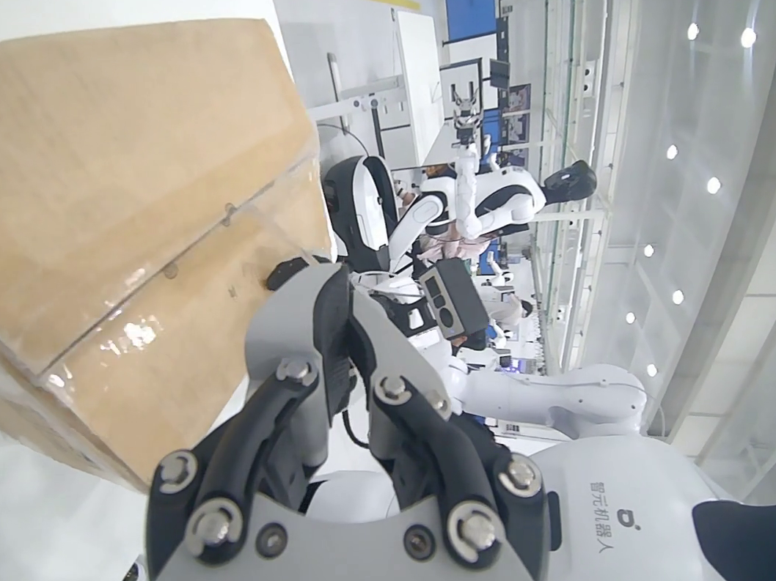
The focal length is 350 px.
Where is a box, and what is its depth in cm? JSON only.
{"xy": [82, 209], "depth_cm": 16.4}
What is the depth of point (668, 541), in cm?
33.0
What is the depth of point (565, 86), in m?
5.264
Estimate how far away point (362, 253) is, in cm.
211.8
